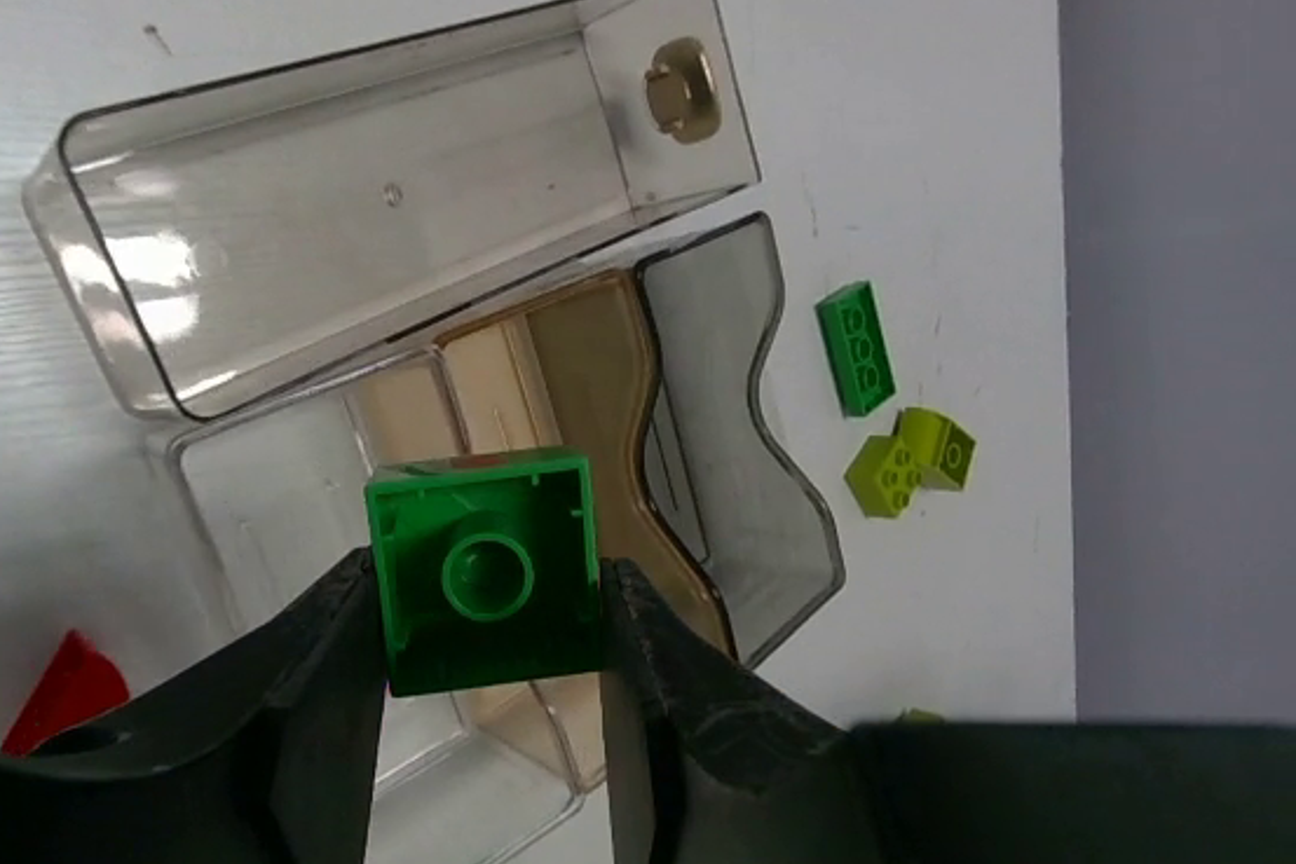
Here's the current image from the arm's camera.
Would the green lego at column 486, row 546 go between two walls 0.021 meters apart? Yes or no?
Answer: No.
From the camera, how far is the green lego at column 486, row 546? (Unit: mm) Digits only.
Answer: 138
